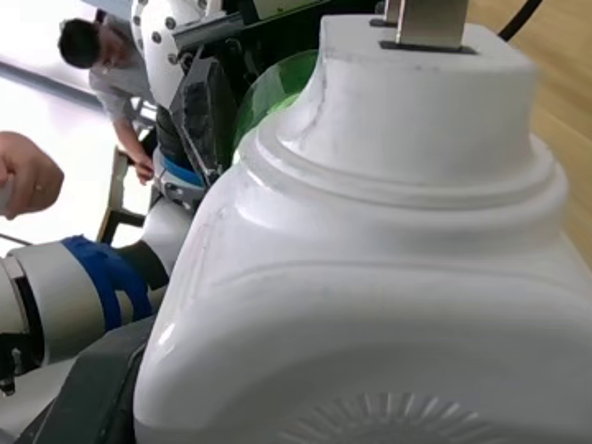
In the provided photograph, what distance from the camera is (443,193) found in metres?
0.063

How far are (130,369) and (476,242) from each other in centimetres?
4.3

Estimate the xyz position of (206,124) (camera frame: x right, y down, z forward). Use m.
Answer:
(-0.023, -0.025, 0.169)

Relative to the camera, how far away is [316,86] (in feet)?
0.240

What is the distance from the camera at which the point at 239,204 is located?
76mm

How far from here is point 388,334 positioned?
0.197 ft

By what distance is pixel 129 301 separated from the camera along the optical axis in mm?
359

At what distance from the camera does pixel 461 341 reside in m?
0.060

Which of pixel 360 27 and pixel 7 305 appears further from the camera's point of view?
pixel 7 305

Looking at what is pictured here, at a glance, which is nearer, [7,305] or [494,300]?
[494,300]

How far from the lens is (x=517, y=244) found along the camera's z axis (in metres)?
0.065

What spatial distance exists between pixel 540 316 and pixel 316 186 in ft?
0.083

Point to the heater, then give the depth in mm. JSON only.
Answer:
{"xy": [393, 407], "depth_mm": 65}

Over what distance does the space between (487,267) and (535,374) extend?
1.1 centimetres

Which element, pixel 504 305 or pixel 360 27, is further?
pixel 360 27

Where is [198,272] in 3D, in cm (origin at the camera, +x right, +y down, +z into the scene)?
(-1.1, 0.6, 6.9)

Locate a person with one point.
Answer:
(104, 71)

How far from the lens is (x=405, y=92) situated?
6.2cm
